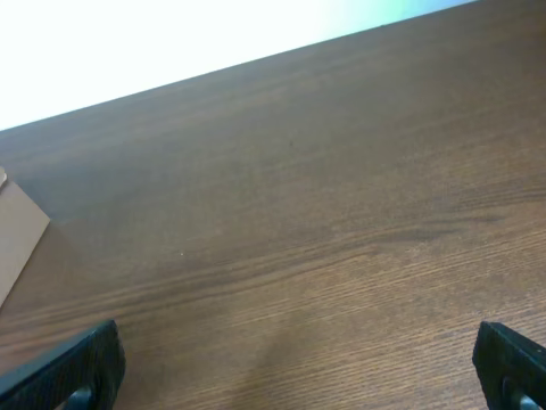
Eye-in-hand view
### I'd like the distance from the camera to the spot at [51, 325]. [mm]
About 301 mm

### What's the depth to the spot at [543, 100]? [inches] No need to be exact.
About 14 in

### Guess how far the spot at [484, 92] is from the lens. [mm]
About 384 mm

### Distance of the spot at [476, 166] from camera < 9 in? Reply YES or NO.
NO

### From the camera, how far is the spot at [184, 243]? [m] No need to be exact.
About 0.33 m

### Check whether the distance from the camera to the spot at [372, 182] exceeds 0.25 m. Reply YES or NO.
YES

